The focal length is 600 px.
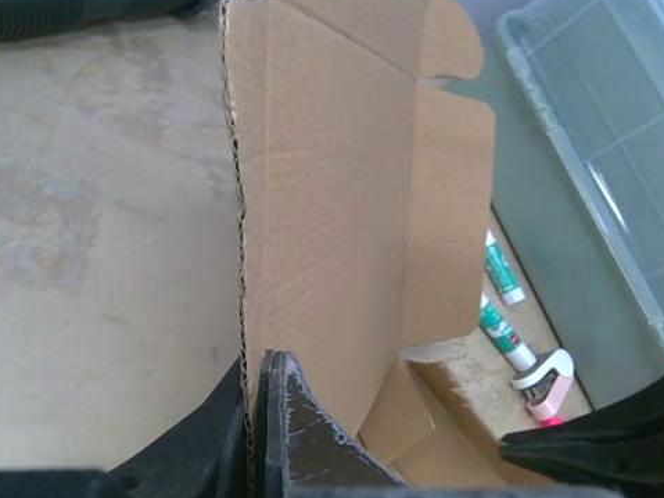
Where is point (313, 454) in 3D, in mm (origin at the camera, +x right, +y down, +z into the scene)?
(-3, 30, 87)

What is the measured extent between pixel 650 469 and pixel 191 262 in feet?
0.964

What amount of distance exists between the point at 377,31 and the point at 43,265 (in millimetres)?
248

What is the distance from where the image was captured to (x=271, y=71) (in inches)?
5.89

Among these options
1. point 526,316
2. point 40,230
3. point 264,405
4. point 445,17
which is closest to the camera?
point 264,405

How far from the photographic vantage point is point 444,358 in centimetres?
50.4

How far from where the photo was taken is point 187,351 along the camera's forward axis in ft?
1.264

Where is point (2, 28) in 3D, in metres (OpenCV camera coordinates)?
(-0.217, -0.145, 0.381)

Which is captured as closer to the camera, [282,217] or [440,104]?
[282,217]

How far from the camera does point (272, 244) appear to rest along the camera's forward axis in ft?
0.506

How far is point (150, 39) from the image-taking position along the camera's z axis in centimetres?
47.2

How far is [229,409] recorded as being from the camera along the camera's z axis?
10.6 cm

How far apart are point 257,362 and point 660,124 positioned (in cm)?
46.2

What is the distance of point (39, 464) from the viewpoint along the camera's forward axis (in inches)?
12.34

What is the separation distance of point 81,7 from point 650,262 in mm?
483

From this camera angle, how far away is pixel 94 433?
0.335m

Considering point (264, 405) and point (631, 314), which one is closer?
point (264, 405)

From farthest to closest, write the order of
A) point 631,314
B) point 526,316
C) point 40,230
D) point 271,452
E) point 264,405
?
point 526,316 → point 631,314 → point 40,230 → point 264,405 → point 271,452

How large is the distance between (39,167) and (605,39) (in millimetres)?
449

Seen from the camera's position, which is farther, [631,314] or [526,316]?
[526,316]

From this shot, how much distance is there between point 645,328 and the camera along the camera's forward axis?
503 mm

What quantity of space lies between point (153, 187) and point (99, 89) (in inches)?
3.33

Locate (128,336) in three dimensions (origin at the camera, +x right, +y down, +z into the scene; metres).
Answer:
(-0.129, 0.055, 0.368)
